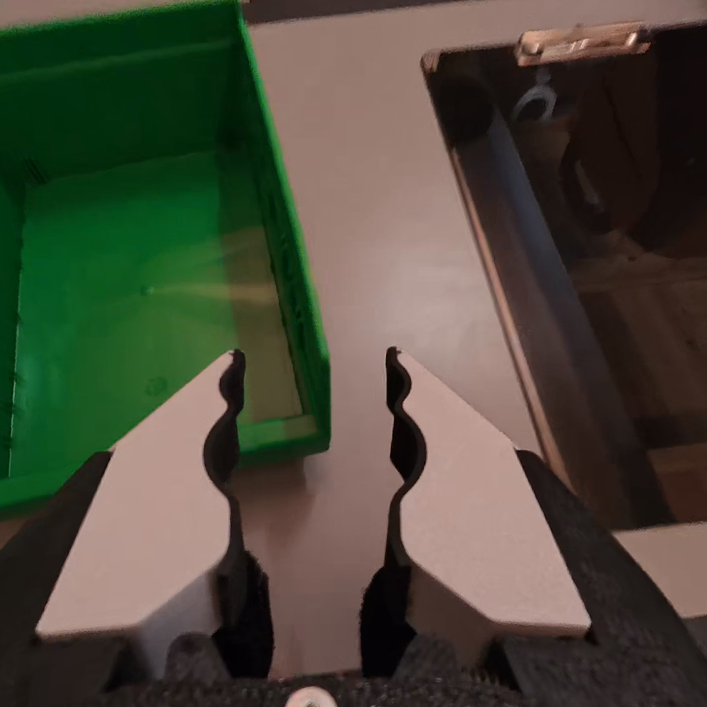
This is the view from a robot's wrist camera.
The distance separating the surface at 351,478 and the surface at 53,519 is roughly 21 centimetres.
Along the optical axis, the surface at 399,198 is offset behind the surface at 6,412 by 10 centimetres.
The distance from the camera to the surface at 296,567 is 24 centimetres.
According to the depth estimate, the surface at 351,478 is 27 centimetres from the camera.
